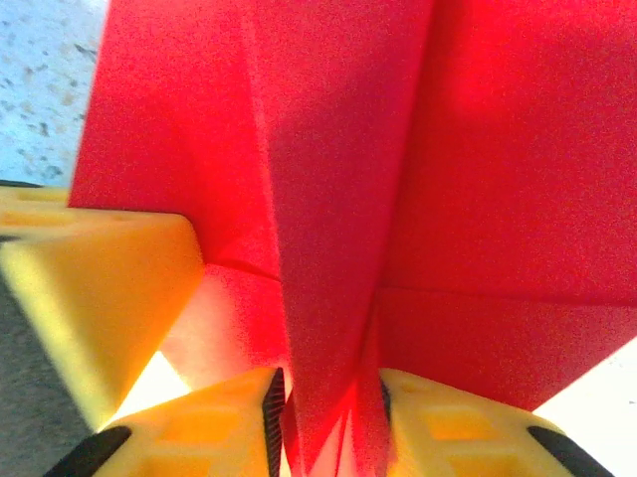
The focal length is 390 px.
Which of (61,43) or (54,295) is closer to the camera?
(54,295)

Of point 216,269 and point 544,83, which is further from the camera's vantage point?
point 216,269

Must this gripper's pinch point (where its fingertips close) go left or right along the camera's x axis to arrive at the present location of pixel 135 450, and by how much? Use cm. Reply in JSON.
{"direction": "left", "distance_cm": 2.9}

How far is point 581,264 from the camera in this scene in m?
0.082

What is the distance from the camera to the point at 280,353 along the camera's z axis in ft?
0.336

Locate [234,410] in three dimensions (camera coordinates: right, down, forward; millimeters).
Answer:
(-15, 30, 69)

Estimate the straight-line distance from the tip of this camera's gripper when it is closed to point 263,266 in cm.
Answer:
3.3

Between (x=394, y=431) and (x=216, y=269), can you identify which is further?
(x=216, y=269)

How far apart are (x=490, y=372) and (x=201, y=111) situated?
0.092m

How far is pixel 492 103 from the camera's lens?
77 mm

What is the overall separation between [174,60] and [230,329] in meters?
0.067

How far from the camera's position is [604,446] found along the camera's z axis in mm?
94

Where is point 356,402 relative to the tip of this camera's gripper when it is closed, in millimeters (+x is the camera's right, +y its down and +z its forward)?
(8, 6, 5)

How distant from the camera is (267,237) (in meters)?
0.096

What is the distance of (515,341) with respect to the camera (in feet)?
0.295

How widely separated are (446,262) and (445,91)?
0.121 ft

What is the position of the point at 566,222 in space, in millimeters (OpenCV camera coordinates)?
(52, -4, 81)

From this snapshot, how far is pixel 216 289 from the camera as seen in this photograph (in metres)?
0.102

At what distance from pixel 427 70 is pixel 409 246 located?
0.122 feet

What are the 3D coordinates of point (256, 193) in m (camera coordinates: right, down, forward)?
(-0.015, -0.012, 0.092)

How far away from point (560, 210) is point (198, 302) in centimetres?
9.0

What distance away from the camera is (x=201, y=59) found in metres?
0.086

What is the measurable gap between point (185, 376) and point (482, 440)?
3.44 inches

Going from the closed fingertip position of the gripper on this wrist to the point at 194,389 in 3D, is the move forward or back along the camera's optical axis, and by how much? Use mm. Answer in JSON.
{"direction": "forward", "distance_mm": 24}

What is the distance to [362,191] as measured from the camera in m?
0.075
